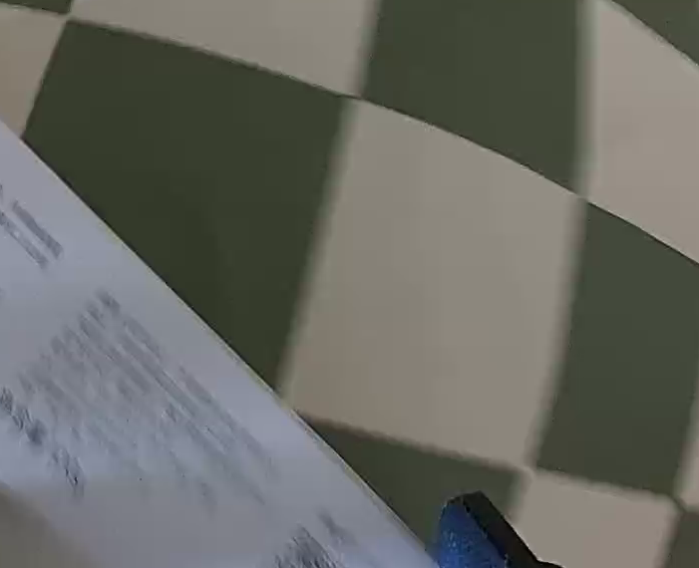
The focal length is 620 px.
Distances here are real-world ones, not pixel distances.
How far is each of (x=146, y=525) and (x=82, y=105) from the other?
99mm

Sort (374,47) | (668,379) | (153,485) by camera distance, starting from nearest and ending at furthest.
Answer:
(153,485) → (374,47) → (668,379)

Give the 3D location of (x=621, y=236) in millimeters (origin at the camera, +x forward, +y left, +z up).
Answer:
(187, -90, 16)

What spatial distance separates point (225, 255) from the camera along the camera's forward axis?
0.144 meters

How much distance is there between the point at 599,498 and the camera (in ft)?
0.582

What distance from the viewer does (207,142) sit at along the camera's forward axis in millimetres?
145

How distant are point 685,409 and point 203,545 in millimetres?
172

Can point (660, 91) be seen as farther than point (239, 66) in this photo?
Yes

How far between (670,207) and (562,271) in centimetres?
6.0

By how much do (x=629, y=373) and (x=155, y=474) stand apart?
149 mm

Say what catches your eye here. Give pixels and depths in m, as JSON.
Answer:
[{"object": "long white box", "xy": [74, 363], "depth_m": 0.103}]

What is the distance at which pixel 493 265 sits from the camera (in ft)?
0.550

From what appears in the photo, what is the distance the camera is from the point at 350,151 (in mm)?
157

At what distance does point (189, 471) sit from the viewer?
0.109 meters

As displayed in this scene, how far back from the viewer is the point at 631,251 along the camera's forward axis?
0.188 meters

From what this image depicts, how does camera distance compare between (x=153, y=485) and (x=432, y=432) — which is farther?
(x=432, y=432)

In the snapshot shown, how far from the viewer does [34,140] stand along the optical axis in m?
0.131

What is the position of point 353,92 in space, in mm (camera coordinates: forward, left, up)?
(159, -3, 51)
